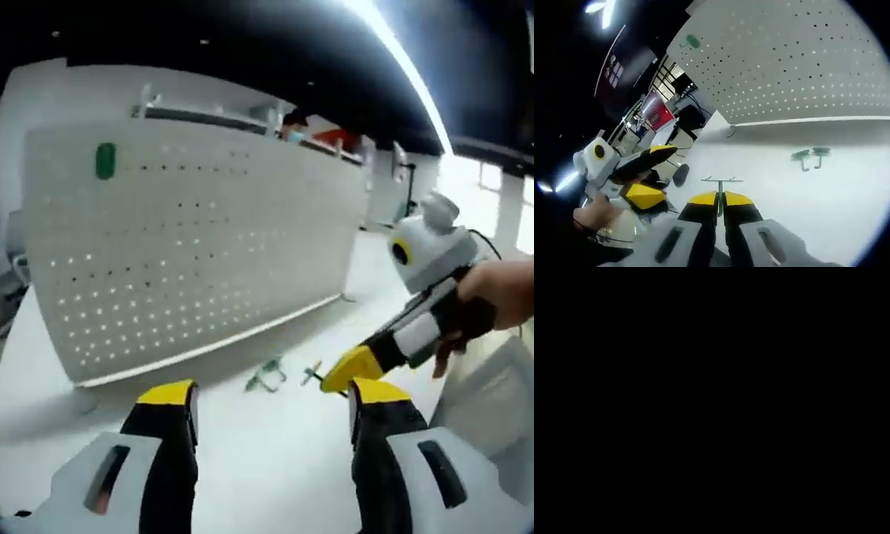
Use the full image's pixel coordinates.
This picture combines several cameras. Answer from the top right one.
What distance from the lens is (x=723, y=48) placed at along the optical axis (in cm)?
21.2

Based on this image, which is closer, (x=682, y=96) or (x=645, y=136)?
(x=682, y=96)

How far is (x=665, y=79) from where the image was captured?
14.563ft

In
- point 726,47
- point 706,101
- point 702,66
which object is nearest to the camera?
point 726,47

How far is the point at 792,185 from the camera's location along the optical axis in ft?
0.618

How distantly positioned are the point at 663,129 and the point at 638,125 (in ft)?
13.599

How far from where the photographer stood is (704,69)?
290 millimetres

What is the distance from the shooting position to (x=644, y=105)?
2.278 ft

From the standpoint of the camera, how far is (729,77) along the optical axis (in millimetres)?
279

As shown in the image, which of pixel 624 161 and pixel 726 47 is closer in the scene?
pixel 624 161

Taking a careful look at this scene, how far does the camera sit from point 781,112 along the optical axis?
285 millimetres

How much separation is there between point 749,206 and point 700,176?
33.9cm

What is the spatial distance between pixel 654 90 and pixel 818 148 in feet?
2.425

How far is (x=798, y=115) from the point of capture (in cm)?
26.0

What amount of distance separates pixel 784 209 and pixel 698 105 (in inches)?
95.29

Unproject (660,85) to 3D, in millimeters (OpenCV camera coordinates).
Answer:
(-2772, -2408, 4638)

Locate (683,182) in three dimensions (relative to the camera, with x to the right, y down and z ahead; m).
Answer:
(-0.140, 0.178, 0.422)
